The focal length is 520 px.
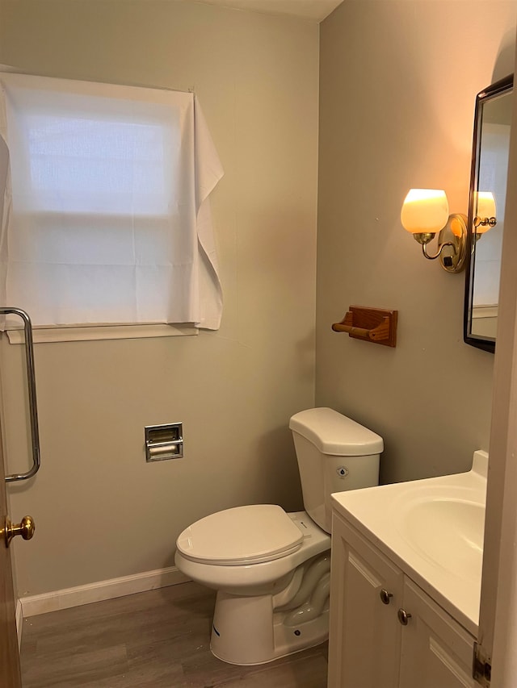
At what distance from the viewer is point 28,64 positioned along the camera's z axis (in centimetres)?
192

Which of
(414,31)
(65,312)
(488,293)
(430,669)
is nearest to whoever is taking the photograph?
(430,669)

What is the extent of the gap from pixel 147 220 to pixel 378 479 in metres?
1.38

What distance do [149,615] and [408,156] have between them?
6.82ft

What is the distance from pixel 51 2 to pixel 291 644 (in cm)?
257

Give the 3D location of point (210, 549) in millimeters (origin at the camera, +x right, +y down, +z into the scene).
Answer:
(-170, 729, 1835)

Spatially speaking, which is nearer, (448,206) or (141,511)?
(448,206)

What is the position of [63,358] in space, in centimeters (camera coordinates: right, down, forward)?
(-79, 6, 209)

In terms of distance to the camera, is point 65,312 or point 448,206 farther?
point 65,312

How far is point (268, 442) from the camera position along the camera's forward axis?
2.48 meters

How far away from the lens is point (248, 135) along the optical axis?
2.25 meters

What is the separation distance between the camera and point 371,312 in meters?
1.98

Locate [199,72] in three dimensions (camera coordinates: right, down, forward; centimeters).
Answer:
(-25, -113, 214)

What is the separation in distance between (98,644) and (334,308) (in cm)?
167

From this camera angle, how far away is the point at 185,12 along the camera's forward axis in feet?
6.86

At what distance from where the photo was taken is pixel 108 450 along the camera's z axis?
2211mm

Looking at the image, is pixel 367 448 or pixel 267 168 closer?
pixel 367 448

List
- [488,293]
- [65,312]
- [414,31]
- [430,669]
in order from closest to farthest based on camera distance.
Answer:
1. [430,669]
2. [488,293]
3. [414,31]
4. [65,312]

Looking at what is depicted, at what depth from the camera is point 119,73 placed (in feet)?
6.70

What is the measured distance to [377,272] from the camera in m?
1.97

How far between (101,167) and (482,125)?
138 cm

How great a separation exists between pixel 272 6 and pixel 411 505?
202 centimetres

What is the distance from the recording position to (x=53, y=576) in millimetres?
2199
